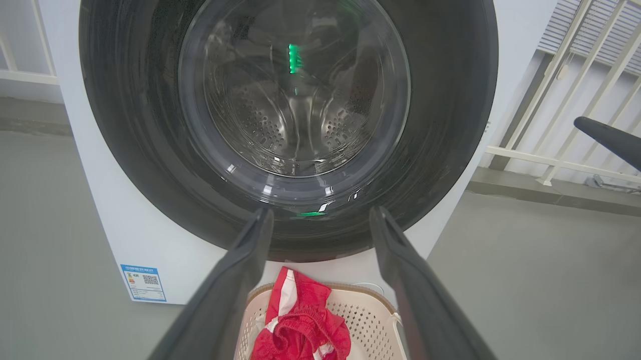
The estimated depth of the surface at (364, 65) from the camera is thirty-six centimetres.
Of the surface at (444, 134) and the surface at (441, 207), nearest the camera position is the surface at (444, 134).
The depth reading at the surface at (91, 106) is twenty-six centimetres.
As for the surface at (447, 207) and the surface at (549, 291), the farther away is the surface at (549, 291).
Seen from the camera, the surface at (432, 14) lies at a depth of twenty-nine centimetres.
